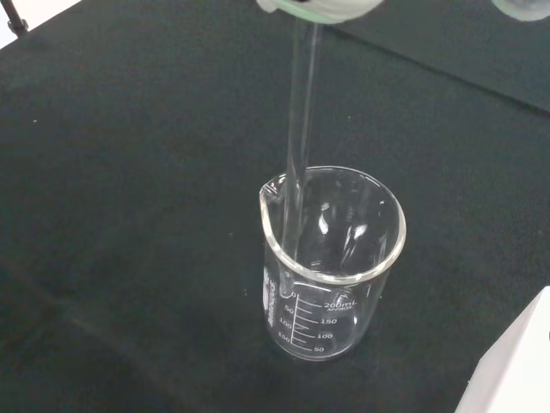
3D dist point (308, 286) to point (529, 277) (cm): 18
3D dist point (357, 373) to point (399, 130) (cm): 21
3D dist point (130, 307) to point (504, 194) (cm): 27
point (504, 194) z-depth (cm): 39
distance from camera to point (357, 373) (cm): 30
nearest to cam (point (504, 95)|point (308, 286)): point (308, 286)
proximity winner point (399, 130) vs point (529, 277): point (529, 277)
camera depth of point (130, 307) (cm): 32
